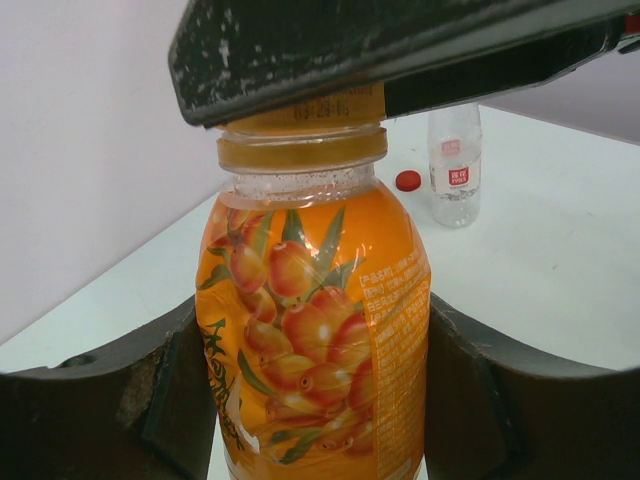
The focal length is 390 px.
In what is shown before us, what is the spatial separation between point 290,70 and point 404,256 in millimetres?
50

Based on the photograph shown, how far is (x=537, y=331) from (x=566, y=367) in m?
0.412

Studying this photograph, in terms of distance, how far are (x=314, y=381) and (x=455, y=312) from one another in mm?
46

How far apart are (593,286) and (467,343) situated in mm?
454

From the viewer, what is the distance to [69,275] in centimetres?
63.4

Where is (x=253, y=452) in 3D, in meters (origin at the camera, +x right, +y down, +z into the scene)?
(-0.017, 0.051, 0.095)

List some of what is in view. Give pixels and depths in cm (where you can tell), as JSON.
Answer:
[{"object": "orange bottle", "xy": [316, 330], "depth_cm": 8.4}, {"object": "clear bottle", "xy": [455, 165]}, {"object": "red cap", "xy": [407, 180], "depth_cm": 62.6}]

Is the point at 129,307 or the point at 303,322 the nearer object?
the point at 303,322

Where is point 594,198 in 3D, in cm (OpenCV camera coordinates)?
(36.8, -6.0, 52.5)

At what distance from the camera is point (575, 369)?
66 mm

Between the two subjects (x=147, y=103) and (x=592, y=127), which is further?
(x=592, y=127)

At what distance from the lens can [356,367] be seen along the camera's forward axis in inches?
3.41

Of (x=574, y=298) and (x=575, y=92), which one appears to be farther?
(x=575, y=92)

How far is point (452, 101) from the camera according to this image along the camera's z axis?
12.7 centimetres

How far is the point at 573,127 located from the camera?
26.94 inches

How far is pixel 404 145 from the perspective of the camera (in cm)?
70.1

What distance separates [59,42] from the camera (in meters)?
0.496

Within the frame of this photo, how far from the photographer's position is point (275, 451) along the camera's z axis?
0.302 feet
